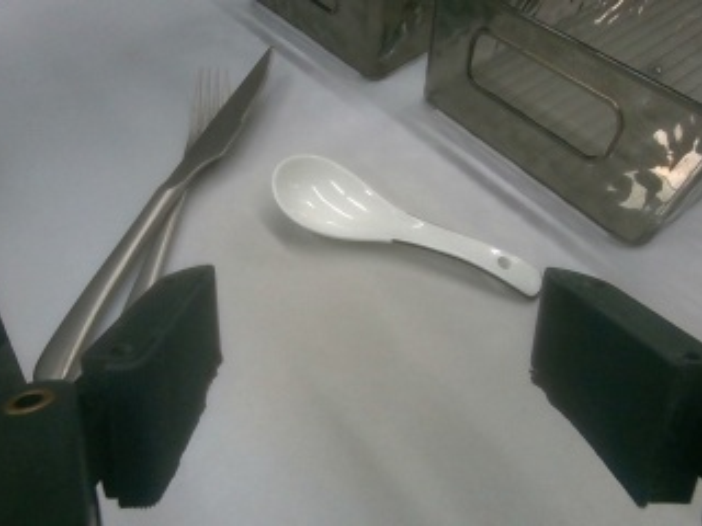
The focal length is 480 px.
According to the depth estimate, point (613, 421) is 7.9 centimeters from the camera.
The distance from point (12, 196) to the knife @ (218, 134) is 11.9 centimeters.
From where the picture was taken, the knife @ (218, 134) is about 25.9 centimeters away.
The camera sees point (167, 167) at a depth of 26.5 centimeters.
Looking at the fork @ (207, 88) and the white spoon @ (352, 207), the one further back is the fork.
